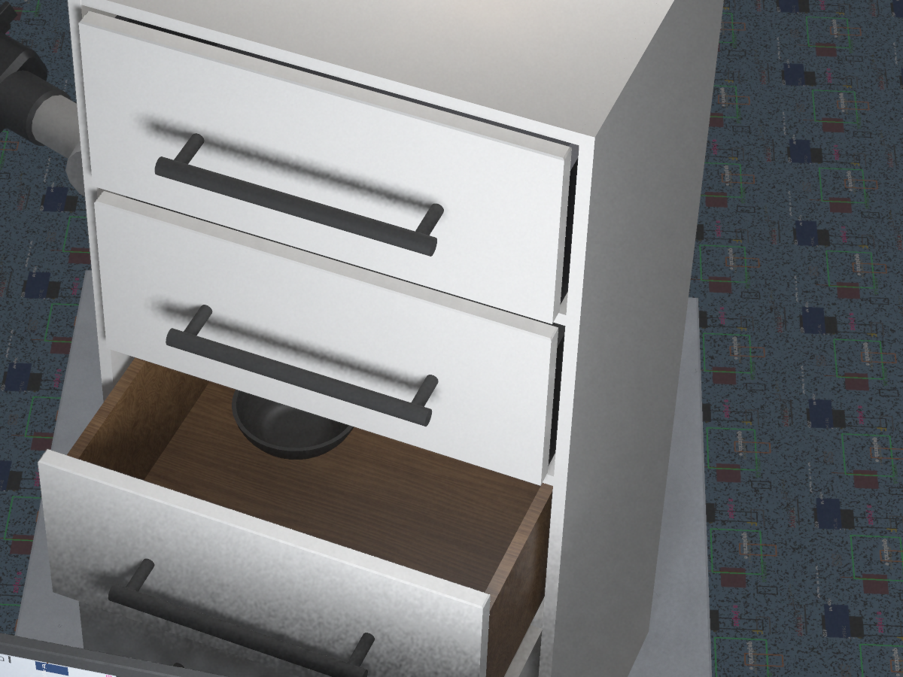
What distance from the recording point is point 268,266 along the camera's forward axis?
1637mm

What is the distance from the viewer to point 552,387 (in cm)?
162.4

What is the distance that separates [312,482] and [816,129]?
218.5 cm

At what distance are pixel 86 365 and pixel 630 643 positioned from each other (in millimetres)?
546

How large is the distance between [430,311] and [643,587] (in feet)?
1.670

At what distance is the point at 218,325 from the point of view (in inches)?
66.50

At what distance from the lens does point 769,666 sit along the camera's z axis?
322.2cm

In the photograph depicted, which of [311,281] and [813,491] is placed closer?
[311,281]

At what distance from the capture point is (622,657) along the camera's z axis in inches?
80.88

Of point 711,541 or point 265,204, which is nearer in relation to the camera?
point 265,204

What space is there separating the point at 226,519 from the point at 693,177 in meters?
0.377

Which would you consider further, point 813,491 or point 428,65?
point 813,491

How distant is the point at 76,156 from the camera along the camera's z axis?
81.35 inches

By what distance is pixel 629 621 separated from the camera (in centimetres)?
203.7

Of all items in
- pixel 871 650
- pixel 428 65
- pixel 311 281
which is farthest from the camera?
pixel 871 650

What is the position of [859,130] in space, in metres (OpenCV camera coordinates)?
(0.576, -0.294, 3.915)

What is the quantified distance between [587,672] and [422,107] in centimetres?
55.9

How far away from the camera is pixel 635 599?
2.034 metres

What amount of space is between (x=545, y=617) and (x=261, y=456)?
233 millimetres

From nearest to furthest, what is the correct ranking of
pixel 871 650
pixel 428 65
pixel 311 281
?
pixel 428 65, pixel 311 281, pixel 871 650

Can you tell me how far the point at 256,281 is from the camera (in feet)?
5.412

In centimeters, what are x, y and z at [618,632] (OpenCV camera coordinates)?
(12.0, 21.2, 200.4)

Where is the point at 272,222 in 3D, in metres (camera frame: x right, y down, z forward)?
(-0.104, -0.068, 1.610)
